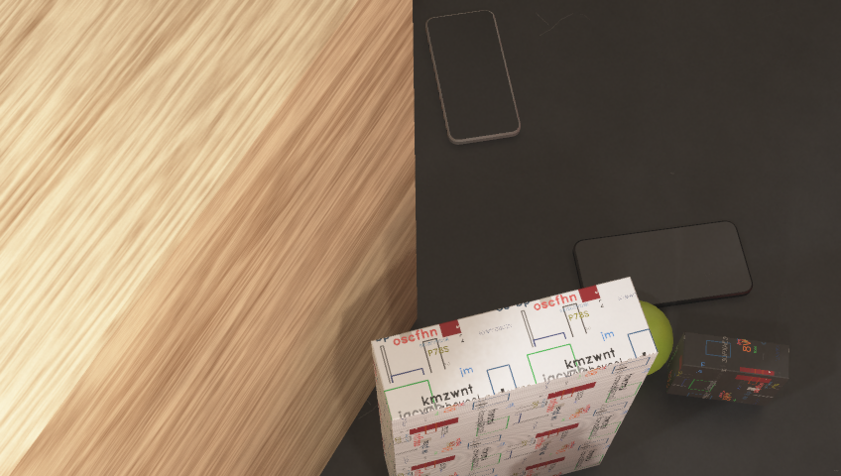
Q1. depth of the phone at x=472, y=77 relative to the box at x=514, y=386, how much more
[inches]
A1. Just about 17.1 inches.

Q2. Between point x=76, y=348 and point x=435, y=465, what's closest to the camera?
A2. It's point x=76, y=348.

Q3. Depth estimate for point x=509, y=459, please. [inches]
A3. It's about 36.7 inches away.

